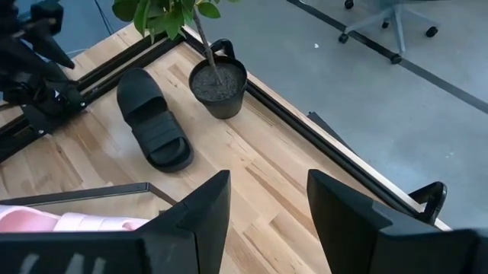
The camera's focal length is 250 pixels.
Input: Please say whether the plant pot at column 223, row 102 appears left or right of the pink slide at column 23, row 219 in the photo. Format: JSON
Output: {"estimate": "right"}
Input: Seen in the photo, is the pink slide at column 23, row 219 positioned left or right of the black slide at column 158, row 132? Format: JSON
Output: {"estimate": "left"}
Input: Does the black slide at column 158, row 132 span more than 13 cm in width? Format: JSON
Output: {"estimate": false}
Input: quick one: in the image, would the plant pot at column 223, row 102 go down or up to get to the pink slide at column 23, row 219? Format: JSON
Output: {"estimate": "down"}
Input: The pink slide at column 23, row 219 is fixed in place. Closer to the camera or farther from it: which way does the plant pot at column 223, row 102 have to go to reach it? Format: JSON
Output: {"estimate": "closer"}
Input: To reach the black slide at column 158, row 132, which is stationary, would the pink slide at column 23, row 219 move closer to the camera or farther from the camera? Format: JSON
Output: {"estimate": "farther"}
